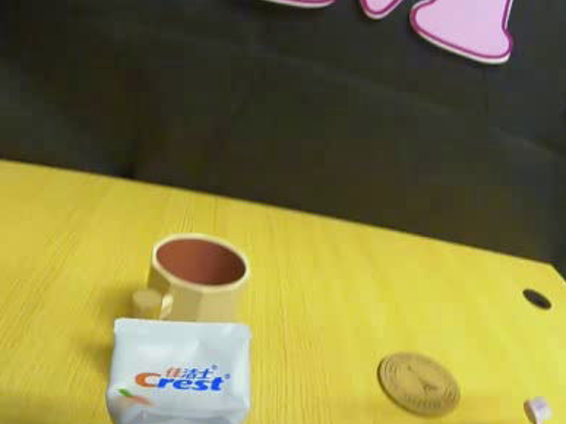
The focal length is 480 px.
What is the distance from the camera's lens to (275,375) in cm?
37.6

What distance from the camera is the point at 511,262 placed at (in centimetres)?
74.3

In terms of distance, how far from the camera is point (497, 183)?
0.64 meters

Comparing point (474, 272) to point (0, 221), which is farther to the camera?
point (474, 272)

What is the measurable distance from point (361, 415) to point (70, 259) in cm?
33.4

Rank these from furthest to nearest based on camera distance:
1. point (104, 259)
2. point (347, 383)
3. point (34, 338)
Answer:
point (104, 259) → point (347, 383) → point (34, 338)

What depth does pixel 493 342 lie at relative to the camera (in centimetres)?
50.7

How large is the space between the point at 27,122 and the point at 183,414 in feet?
1.91

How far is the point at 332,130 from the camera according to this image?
59.0 cm

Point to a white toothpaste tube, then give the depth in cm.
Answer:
(179, 405), 12.4 cm

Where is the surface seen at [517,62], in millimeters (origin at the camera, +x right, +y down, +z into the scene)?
(310, -220, 524)

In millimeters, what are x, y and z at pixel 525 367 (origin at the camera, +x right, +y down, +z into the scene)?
(300, 194, 477)

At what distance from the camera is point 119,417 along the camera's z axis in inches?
4.71

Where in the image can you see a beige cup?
[198, 277]

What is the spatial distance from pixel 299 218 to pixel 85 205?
0.30 meters

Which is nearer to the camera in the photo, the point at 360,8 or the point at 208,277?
the point at 208,277

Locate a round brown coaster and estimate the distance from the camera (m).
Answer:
(417,383), 0.408 m

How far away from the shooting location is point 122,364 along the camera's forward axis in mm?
134

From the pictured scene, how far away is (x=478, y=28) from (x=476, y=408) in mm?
472

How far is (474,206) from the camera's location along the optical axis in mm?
671
